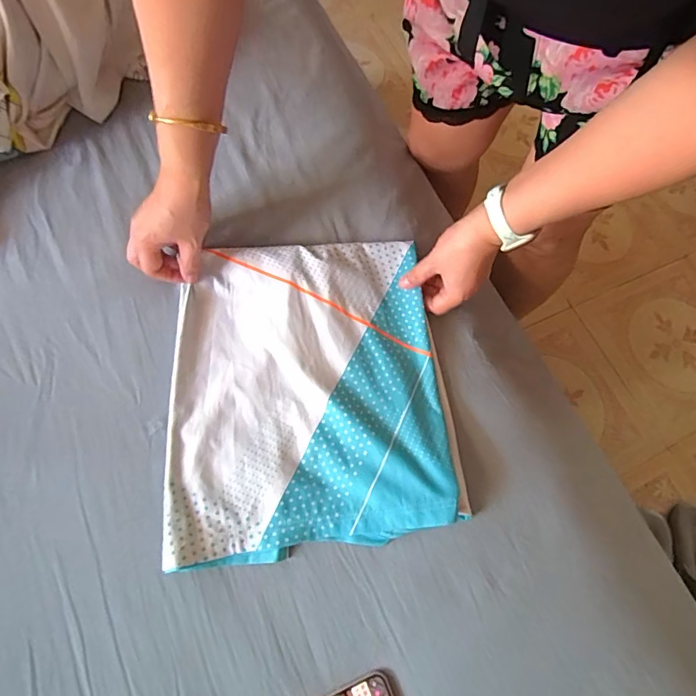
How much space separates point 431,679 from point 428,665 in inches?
0.45

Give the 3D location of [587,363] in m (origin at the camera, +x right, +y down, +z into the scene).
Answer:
(0.587, 0.037, 1.054)

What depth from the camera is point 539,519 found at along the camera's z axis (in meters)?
0.46

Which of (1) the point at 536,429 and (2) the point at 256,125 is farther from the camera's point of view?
(2) the point at 256,125

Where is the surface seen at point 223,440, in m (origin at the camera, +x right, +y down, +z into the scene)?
(-0.132, 0.099, 0.486)

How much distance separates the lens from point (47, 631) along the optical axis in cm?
43.1

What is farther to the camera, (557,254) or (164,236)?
(557,254)

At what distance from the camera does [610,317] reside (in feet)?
3.66

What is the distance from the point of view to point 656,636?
0.44m

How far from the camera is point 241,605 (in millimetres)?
445

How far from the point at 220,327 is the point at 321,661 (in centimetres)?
36.2

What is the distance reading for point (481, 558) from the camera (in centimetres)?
44.9

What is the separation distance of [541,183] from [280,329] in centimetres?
30.8

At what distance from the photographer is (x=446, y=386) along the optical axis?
511mm

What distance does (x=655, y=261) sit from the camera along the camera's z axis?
118.7cm

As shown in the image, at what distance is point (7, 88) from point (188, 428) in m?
0.43

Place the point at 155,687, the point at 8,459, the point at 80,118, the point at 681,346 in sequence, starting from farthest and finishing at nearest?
the point at 681,346
the point at 80,118
the point at 8,459
the point at 155,687

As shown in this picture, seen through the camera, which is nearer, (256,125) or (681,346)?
(256,125)

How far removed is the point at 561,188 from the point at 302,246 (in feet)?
0.98

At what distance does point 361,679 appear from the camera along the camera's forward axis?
1.380 ft

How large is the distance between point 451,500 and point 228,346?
29.9cm

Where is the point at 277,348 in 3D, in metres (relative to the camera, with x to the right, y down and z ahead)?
(-0.079, 0.000, 0.514)

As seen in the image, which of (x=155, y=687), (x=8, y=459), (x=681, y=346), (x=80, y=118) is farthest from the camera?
(x=681, y=346)
